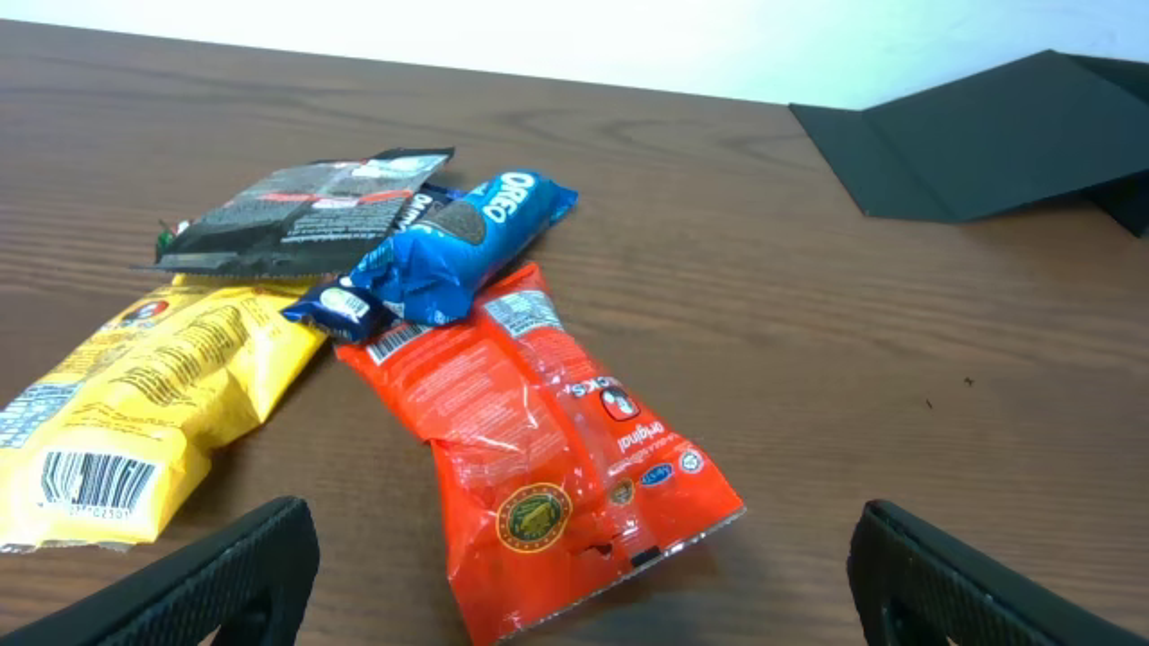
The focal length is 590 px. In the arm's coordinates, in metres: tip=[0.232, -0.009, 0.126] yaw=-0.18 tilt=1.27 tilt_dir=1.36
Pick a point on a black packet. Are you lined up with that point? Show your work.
Black packet: at (300, 225)
Going straight down, the gripper lands: below the image
Gap right in the image ~ -0.130 m
Gap up in the image ~ 0.199 m
Image right, in the arm's axes = (cos(yaw), sin(yaw)) = (cos(-0.18), sin(-0.18)) = (0.984, -0.179)
Image up, in the arm's axes = (-sin(yaw), cos(yaw)) = (0.179, 0.984)
Move = gap right * image right + gap up * image up = -0.130 * (0.984, -0.179) + 0.199 * (0.179, 0.984) = (-0.092, 0.219) m
Goal = tip + move = (0.232, -0.009) + (-0.092, 0.219) = (0.140, 0.210) m
Distance to move = sqrt((-0.092)**2 + 0.219**2) = 0.238 m
Lined up (within 0.02 m)? 0.238 >= 0.02, so no
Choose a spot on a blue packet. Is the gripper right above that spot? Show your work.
Blue packet: at (424, 271)
Going straight down, the gripper lands: below the image
Gap right in the image ~ -0.057 m
Gap up in the image ~ 0.153 m
Image right, in the arm's axes = (cos(yaw), sin(yaw)) = (cos(-0.18), sin(-0.18)) = (0.984, -0.179)
Image up, in the arm's axes = (-sin(yaw), cos(yaw)) = (0.179, 0.984)
Move = gap right * image right + gap up * image up = -0.057 * (0.984, -0.179) + 0.153 * (0.179, 0.984) = (-0.029, 0.161) m
Goal = tip + move = (0.232, -0.009) + (-0.029, 0.161) = (0.203, 0.152) m
Distance to move = sqrt((-0.029)**2 + 0.161**2) = 0.164 m
Lined up (within 0.02 m)? 0.164 >= 0.02, so no
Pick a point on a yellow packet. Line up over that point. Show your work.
Yellow packet: at (173, 379)
Going straight down, the gripper lands: below the image
Gap right in the image ~ -0.142 m
Gap up in the image ~ 0.097 m
Image right, in the arm's axes = (cos(yaw), sin(yaw)) = (cos(-0.18), sin(-0.18)) = (0.984, -0.179)
Image up, in the arm's axes = (-sin(yaw), cos(yaw)) = (0.179, 0.984)
Move = gap right * image right + gap up * image up = -0.142 * (0.984, -0.179) + 0.097 * (0.179, 0.984) = (-0.122, 0.121) m
Goal = tip + move = (0.232, -0.009) + (-0.122, 0.121) = (0.110, 0.112) m
Distance to move = sqrt((-0.122)**2 + 0.121**2) = 0.172 m
Lined up already (within 0.02 m)? 0.172 >= 0.02, so no
